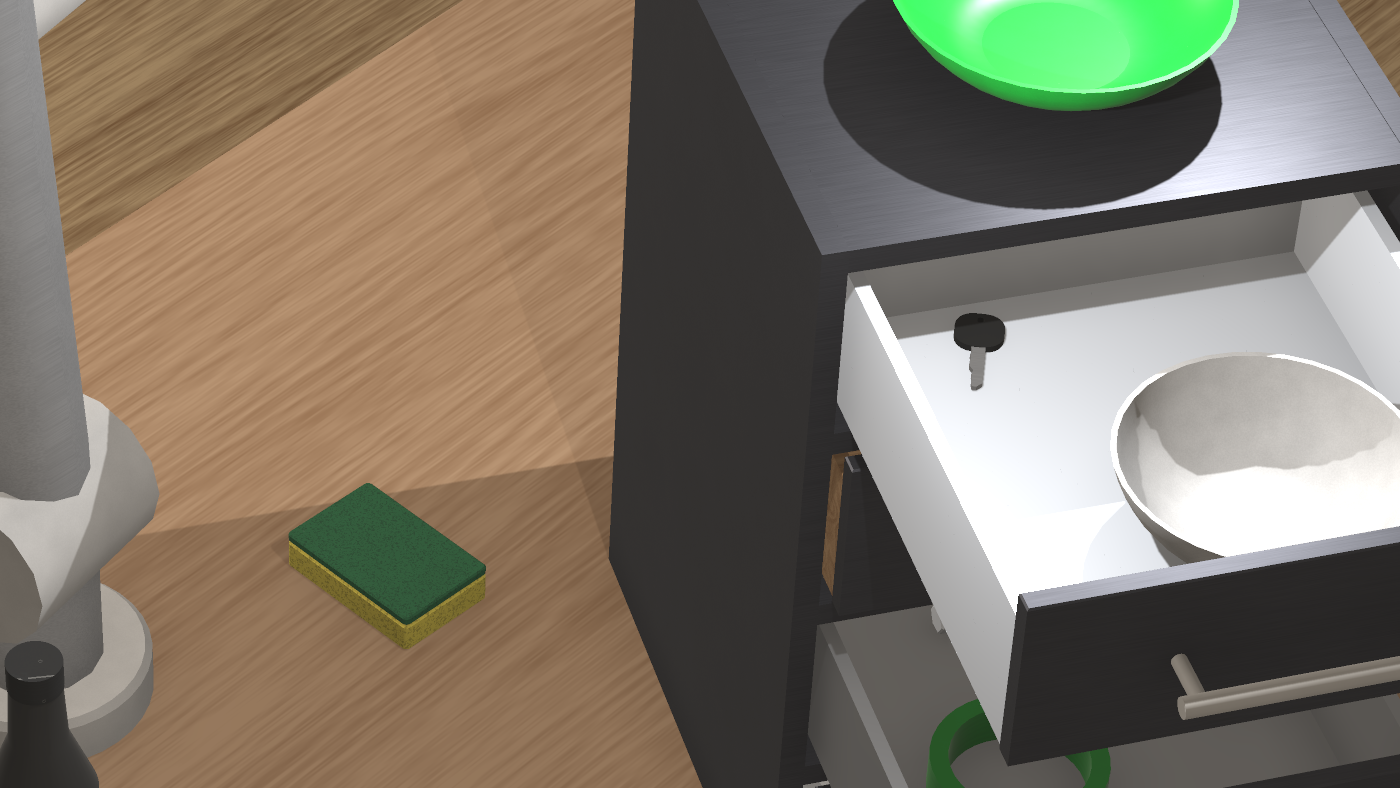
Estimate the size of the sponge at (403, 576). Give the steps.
True span ≈ 10.7 cm
Opposite edges: (317, 514), (456, 615)
Span in the image = √((456 − 317)² + (615 − 514)²) = 172 px
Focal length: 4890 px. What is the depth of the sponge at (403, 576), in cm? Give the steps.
Depth = focal length × true span / span in the image = 4890 × 10.7 / 172 = 304.2 cm
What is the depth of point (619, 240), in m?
3.145
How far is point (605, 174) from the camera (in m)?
3.195
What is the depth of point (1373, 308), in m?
2.482
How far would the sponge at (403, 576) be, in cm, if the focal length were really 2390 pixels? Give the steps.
Depth = focal length × true span / span in the image = 2390 × 10.7 / 172 = 148.7 cm
